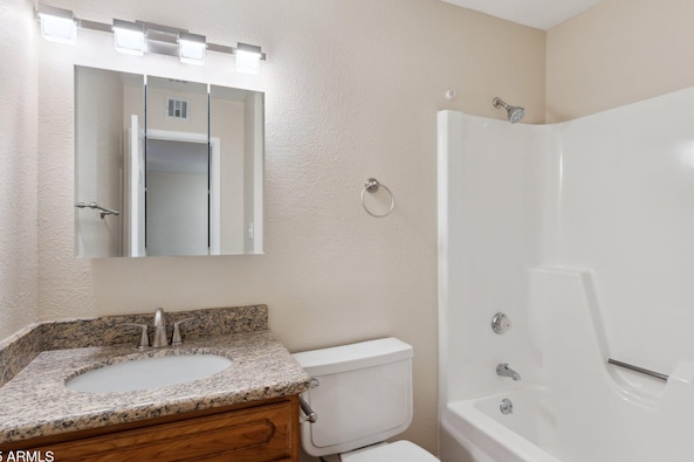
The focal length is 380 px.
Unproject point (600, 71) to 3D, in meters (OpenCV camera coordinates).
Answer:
(1.33, -0.83, 1.98)

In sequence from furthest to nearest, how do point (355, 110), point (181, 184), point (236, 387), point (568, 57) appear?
point (568, 57) → point (355, 110) → point (181, 184) → point (236, 387)

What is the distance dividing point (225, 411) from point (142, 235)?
0.71m

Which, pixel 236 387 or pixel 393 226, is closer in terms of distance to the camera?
pixel 236 387

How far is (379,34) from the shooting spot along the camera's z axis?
5.84 feet

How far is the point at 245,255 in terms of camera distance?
1.54 metres

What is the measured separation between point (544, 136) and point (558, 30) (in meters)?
0.63

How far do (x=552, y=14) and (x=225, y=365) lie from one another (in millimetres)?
2377

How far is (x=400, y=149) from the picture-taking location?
182cm

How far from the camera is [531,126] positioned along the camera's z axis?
209 centimetres

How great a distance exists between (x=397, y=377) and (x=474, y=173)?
1058 mm

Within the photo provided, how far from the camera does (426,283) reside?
6.18 feet

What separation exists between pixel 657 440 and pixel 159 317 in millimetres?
2028

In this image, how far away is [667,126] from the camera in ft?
5.30

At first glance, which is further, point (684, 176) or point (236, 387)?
point (684, 176)

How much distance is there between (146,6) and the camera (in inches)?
55.3

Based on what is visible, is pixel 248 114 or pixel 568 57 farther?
pixel 568 57

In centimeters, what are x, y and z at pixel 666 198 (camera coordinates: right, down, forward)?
(136, -14, 161)

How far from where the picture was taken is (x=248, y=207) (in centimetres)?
149

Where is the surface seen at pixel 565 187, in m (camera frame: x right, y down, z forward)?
(1.18, -0.23, 2.05)

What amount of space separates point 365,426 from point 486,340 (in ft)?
2.60

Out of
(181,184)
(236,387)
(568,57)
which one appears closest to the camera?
(236,387)

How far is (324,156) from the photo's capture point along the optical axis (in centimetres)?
166
